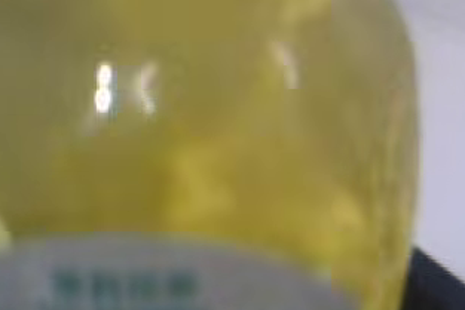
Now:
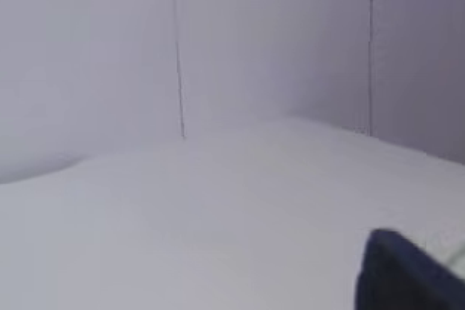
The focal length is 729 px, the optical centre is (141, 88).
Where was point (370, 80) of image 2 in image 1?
out of view
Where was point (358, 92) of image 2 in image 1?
out of view
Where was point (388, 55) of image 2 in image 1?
out of view
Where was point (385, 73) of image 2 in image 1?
out of view
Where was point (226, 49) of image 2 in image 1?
out of view
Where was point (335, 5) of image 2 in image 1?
out of view
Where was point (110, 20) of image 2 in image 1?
out of view
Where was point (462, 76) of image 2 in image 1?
out of view
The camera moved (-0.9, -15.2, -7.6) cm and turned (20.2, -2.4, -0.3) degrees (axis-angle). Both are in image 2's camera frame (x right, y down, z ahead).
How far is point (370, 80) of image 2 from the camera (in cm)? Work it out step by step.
Match in image 1: out of view, so can't triangulate
Depth by eye ≈ 117.5 cm
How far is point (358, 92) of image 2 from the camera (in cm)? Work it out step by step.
Match in image 1: out of view, so can't triangulate
Depth by eye ≈ 116.9 cm
